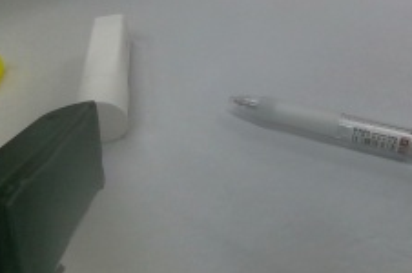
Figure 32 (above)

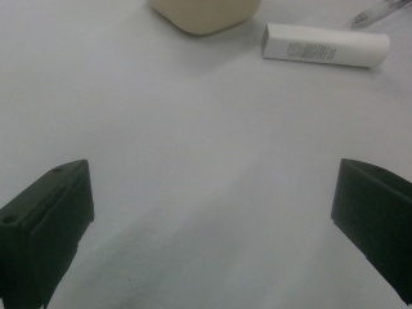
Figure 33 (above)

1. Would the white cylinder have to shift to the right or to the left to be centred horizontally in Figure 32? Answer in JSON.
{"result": "right"}
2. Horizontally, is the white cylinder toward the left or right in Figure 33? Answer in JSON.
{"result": "right"}
